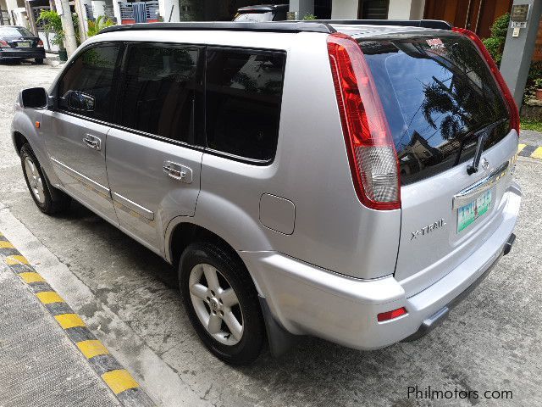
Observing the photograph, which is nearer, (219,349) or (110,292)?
(219,349)

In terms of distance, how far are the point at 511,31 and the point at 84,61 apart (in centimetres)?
761

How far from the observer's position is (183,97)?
246 centimetres

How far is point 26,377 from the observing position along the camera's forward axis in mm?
2396

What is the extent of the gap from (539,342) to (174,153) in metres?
2.48

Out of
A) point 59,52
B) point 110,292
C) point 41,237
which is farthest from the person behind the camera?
point 59,52

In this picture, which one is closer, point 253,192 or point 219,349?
point 253,192

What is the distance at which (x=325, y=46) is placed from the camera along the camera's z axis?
1.79 meters

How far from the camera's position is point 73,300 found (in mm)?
3217

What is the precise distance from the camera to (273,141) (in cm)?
196

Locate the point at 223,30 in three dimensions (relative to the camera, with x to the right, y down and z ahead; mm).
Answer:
(-248, -915, 2344)

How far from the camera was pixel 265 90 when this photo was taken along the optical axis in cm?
203

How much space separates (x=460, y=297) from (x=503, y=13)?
988cm

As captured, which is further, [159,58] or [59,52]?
[59,52]

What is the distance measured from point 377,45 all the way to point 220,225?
43.4 inches

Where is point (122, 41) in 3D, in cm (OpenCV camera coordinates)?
(-99, -107, 294)

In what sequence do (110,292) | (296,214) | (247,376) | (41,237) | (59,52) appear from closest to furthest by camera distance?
(296,214)
(247,376)
(110,292)
(41,237)
(59,52)

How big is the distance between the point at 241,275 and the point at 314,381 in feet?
2.55

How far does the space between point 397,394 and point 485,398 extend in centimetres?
46

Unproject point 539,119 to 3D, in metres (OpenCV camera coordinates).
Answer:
(5.03, -1.57, 8.33)

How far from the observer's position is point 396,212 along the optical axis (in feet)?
5.70

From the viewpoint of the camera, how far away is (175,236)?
8.91 feet

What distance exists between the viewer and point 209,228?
89.9 inches
